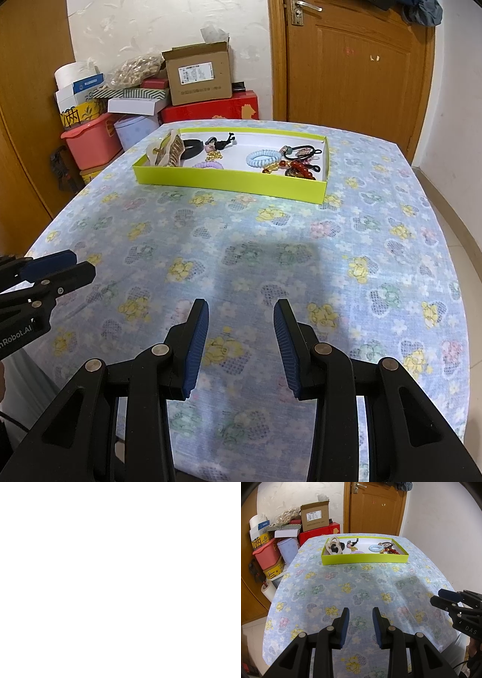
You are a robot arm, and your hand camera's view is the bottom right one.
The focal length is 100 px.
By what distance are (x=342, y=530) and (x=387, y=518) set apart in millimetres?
638

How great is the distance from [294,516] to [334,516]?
44.3 cm

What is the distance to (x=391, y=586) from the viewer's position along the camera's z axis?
22.5 centimetres

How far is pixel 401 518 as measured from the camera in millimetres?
1154

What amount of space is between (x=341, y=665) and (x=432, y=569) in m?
0.409

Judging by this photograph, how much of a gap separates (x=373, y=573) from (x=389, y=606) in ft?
0.334

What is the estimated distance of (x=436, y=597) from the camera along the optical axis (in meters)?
0.123

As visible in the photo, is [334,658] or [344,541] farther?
[344,541]

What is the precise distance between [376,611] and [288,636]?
0.170 metres

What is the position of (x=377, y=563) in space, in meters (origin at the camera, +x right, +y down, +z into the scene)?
(0.050, -0.051, 0.288)

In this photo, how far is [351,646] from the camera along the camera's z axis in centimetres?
12.4

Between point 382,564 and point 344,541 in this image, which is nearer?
point 382,564

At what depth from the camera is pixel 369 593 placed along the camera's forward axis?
0.206 metres

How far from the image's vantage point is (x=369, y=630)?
0.485 feet

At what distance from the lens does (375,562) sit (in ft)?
0.947

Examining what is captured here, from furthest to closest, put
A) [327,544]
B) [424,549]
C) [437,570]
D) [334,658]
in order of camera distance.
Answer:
[424,549]
[437,570]
[327,544]
[334,658]

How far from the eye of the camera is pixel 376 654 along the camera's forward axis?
0.116 m

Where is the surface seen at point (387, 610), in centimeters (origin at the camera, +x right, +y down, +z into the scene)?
(5.2, 5.9, 17.8)

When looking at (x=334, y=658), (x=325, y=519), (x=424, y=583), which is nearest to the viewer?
(x=334, y=658)

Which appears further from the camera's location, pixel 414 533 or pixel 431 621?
pixel 414 533

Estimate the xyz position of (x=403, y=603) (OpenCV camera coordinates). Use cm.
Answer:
(9.3, 5.1, 19.1)

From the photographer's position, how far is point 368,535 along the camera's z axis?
48.3 centimetres

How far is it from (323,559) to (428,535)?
1.381m
